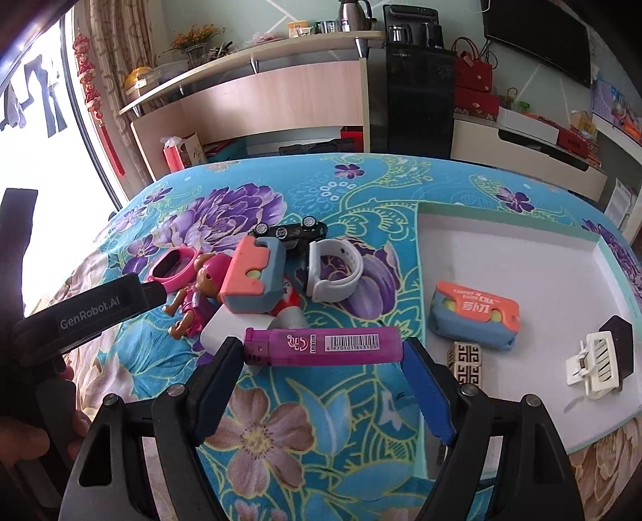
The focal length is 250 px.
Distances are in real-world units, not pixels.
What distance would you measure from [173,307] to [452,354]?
0.689 ft

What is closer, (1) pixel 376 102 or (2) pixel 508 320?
(2) pixel 508 320

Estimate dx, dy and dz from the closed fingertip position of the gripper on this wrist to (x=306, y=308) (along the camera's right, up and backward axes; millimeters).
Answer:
(-11, 10, -64)

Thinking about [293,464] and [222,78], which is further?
[222,78]

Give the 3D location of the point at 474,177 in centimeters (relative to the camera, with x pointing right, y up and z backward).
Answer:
(23.0, 14.5, -29.1)

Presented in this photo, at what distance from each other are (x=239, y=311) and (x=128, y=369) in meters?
0.132

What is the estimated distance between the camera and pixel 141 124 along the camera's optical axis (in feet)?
2.993

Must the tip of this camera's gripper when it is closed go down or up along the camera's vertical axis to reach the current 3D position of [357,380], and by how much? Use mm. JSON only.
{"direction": "down", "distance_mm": 31}

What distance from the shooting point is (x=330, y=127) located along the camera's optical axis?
1.327 m

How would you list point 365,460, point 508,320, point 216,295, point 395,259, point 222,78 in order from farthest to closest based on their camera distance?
point 222,78
point 395,259
point 216,295
point 508,320
point 365,460

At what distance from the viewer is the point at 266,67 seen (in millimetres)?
1026

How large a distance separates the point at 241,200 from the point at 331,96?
1166 millimetres

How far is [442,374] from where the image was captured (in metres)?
0.080

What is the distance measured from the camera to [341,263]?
221 mm

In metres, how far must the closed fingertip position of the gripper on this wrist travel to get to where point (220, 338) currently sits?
0.070

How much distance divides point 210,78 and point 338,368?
1.923 meters

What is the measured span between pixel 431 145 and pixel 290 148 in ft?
2.432

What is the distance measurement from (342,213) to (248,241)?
11.6 centimetres

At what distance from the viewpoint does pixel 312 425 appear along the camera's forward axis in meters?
0.130

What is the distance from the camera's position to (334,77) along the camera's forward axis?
981 millimetres

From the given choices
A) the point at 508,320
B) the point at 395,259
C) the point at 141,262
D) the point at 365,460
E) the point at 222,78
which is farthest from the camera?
the point at 222,78

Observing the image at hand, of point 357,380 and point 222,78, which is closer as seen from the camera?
point 357,380

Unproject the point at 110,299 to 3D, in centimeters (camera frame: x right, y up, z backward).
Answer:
(-10.3, -1.2, -8.8)

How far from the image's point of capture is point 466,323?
140 millimetres

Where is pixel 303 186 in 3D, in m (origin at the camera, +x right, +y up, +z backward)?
(-0.022, 0.119, -0.312)

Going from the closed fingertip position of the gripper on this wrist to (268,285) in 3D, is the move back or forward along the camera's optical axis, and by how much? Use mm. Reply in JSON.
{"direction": "forward", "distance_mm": 30}

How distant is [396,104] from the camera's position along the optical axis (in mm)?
911
